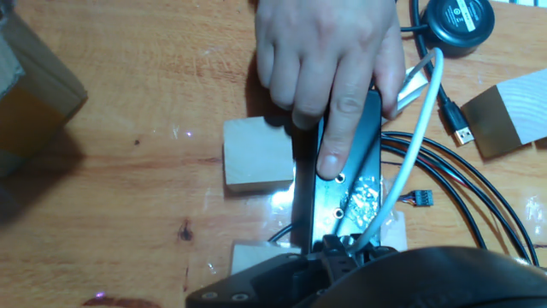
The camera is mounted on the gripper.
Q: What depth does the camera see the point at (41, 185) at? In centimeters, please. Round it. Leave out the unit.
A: 31
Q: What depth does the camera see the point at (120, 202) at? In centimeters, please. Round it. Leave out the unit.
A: 31
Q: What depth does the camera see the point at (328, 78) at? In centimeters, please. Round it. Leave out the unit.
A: 22
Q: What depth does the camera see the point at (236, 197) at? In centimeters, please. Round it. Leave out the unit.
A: 32
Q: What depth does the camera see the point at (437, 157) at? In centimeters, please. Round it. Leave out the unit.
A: 31
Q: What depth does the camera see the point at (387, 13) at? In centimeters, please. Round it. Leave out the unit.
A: 23
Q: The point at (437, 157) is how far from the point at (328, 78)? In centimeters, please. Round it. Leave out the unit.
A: 14
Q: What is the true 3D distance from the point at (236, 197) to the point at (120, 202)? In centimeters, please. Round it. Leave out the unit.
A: 9
